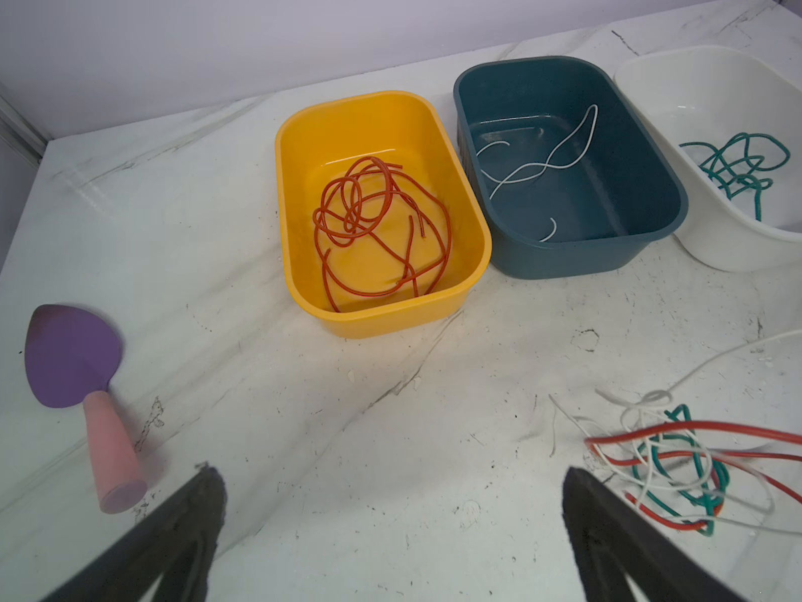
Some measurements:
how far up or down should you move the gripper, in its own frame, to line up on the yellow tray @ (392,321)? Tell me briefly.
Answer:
Move the gripper 4.6 cm down.
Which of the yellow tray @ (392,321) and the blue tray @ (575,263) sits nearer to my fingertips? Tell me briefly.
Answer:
Go with the yellow tray.
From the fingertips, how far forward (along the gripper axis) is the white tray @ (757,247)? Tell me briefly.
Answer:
It's 19.5 cm.
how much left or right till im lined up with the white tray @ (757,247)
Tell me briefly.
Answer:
I'd say 29.4 cm to the right.
